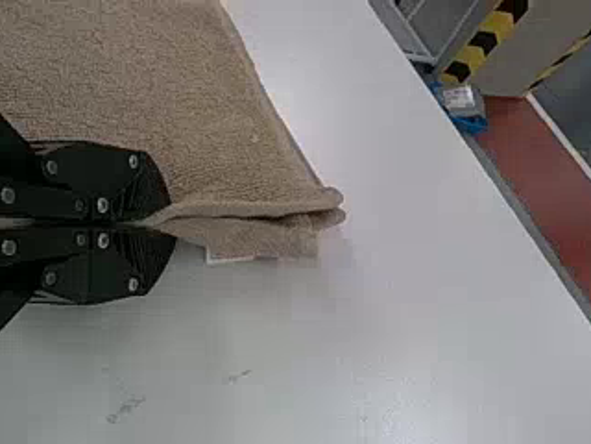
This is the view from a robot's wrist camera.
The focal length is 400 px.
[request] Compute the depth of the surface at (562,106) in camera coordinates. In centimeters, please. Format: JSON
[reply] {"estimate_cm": 280.4}
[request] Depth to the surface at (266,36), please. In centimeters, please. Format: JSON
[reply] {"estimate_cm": 33.9}
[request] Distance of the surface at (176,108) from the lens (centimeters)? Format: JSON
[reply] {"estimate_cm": 24.7}
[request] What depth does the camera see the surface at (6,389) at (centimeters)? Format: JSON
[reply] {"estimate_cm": 15.2}
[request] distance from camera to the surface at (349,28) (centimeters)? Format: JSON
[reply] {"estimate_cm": 40.2}
